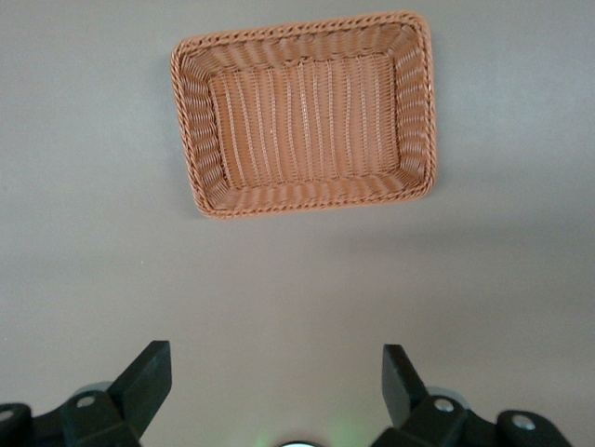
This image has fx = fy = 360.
### Would the spot at <403, 298> be farther from the viewpoint than the spot at <156, 38>?
Yes

### Estimate the camera's range to the spot at <129, 118>. (Unit: inches) Round it. Spell it out.
Twenty-two inches

### Find the real distance, not the image one, between the spot at <392, 85> and the spot at <545, 340>. (Unit: inches) Round it. Spell it out.
Twenty inches

### what is distance of the spot at <46, 405> to the camera
(Unit: inches) Round it. Spell it out.
Twenty-seven inches

### From the camera's point of view, which is nearer: the spot at <392, 85> or the spot at <545, 340>?
The spot at <392, 85>

### From where this photo was taken, how far away is the spot at <270, 275>? (Unit: inches) Round it. Spell it out.
Twenty-four inches

